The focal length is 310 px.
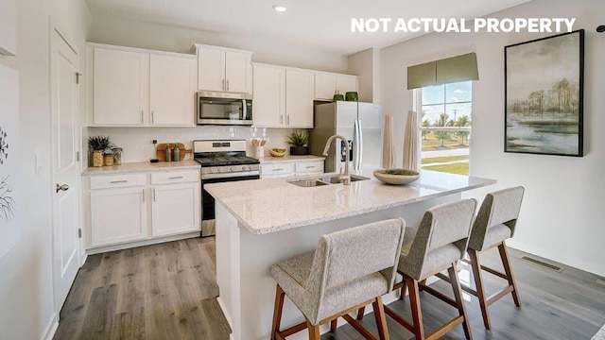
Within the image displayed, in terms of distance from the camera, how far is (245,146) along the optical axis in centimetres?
464

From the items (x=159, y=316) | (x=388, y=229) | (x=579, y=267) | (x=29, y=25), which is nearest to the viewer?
(x=388, y=229)

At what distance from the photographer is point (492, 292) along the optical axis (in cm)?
255

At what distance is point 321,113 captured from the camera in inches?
190

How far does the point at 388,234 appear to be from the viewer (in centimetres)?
141

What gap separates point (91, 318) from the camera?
86.3 inches

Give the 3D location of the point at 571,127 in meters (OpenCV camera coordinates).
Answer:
(2.55, -0.41, 2.97)

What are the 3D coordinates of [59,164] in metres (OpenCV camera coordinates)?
(-1.76, -0.04, 2.27)

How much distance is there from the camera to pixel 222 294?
2340 mm

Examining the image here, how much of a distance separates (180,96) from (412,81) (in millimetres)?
3165

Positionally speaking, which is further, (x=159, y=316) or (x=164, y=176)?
(x=164, y=176)

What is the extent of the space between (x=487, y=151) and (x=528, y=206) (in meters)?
0.74

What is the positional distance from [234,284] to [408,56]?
414cm

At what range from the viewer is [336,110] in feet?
14.8

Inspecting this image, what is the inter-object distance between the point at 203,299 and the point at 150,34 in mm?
3379

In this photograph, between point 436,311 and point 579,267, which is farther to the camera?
point 579,267

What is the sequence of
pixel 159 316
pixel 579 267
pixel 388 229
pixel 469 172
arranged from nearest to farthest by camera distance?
pixel 388 229
pixel 159 316
pixel 579 267
pixel 469 172

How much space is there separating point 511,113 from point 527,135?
0.29 m

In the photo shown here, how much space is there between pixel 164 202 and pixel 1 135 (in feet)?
7.85

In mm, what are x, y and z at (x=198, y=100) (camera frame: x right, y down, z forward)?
(-1305, -876, 3961)

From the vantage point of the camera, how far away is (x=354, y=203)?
5.80 feet

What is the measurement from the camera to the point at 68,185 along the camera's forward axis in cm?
252
